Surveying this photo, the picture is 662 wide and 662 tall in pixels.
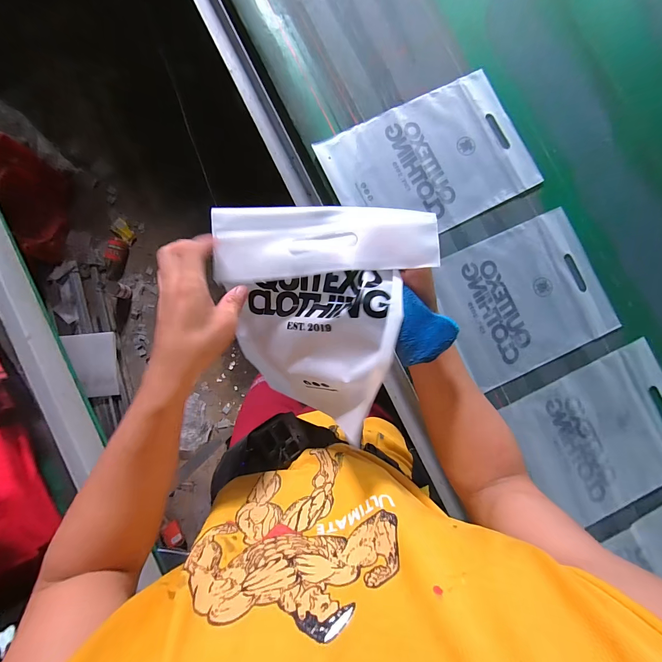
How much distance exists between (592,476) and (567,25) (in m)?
0.844

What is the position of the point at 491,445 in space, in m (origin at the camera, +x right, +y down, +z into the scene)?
(0.188, 0.134, 0.374)

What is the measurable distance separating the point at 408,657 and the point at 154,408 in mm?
264

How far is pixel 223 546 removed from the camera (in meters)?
0.291

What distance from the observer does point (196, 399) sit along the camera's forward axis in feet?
4.382

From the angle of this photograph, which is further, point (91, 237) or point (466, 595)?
point (91, 237)

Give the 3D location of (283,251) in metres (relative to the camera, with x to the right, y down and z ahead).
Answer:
(-0.054, -0.090, 0.362)

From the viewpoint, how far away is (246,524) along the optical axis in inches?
13.03

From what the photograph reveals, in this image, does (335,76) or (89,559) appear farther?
(335,76)

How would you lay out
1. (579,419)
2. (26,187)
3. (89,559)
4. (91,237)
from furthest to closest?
(91,237) → (26,187) → (579,419) → (89,559)

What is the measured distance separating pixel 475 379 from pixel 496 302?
0.147 metres

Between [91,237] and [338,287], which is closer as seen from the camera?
[338,287]

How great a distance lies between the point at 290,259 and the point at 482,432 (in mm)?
302

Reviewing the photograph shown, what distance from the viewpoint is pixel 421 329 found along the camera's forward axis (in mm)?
327

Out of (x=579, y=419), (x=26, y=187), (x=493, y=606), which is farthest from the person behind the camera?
(x=26, y=187)

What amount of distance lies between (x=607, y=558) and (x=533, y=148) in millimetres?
669

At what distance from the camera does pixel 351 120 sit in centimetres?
59.5

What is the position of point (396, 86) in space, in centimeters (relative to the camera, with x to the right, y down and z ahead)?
(12.3, -45.6, 59.7)

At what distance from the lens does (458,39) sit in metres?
0.616

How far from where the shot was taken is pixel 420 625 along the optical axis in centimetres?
19.4

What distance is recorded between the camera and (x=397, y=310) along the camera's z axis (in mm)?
319

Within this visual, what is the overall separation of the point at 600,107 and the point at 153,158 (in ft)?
5.475

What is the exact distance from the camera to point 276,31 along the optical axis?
23.61 inches
